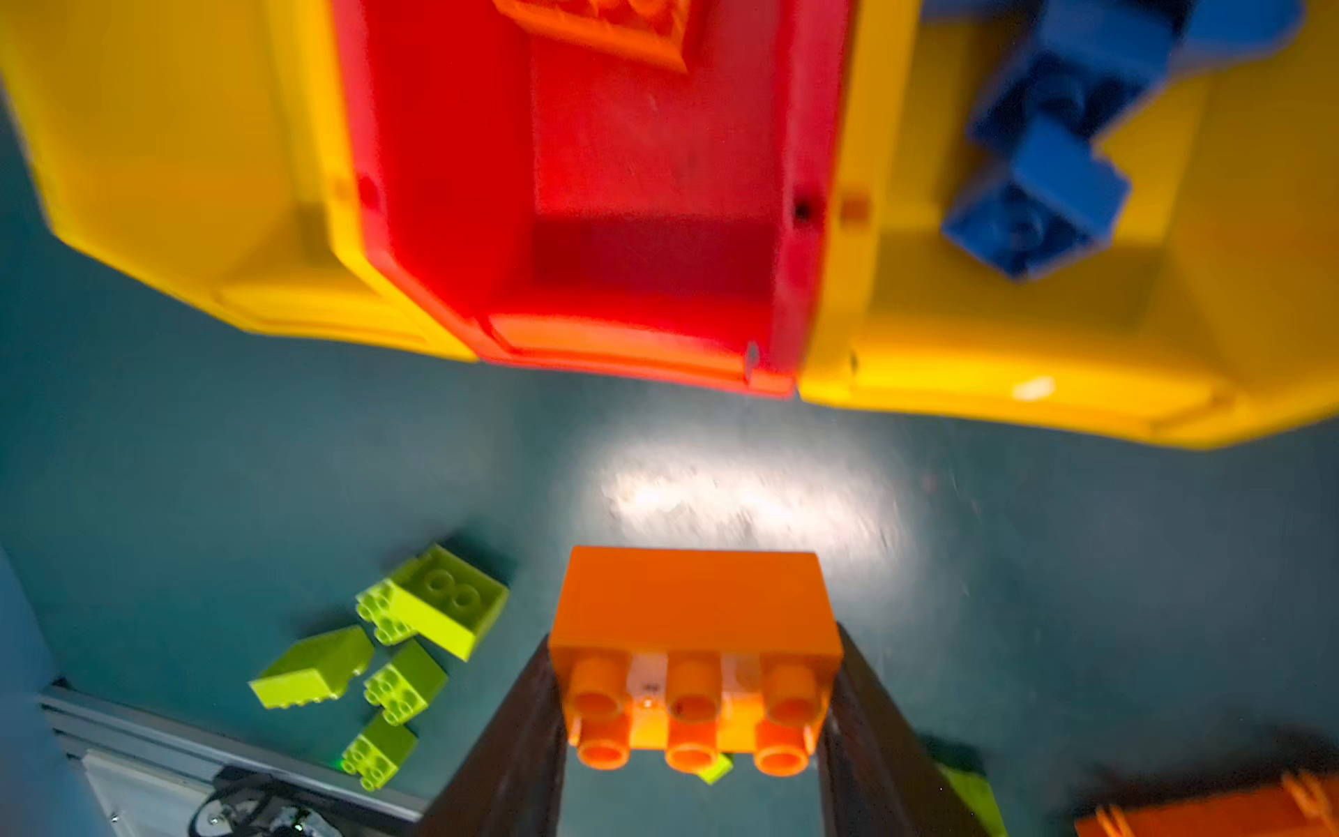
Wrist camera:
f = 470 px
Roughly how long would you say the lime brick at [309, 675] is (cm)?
The overall length of the lime brick at [309, 675] works out to 7.5 cm.
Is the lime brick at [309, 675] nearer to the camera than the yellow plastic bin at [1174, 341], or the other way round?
Of the yellow plastic bin at [1174, 341] and the lime brick at [309, 675], the shallower in depth is the yellow plastic bin.
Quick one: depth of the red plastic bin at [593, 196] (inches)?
The distance between the lens and the red plastic bin at [593, 196] is 7.1 in.
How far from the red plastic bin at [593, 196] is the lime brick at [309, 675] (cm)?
The 3D distance between the lime brick at [309, 675] and the red plastic bin at [593, 196] comes to 30.9 cm.
